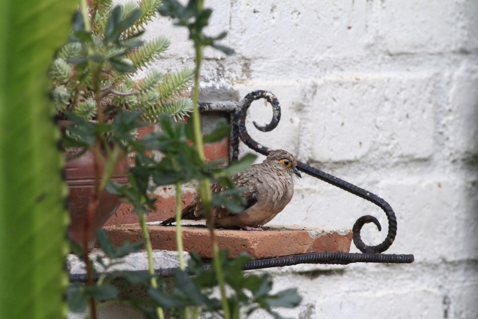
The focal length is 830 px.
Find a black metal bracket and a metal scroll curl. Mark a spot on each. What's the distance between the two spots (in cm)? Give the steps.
Black metal bracket: pixel (335, 181), depth ≈ 94.2 cm
Metal scroll curl: pixel (319, 173), depth ≈ 94.8 cm
Offset in the image plane ≈ 1.9 cm
Depth offset = 94.8 - 94.2 = 0.6 cm
Distance = √(offset in the image plane² + depth offset²) = √(1.9² + 0.6²) = 2.0 cm
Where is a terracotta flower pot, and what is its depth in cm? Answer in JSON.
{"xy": [84, 193], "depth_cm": 73.6}
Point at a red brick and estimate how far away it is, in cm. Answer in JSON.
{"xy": [241, 239], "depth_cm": 79.5}
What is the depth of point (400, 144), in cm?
113.2
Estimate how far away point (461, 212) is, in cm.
118.5
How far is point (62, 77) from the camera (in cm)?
70.3
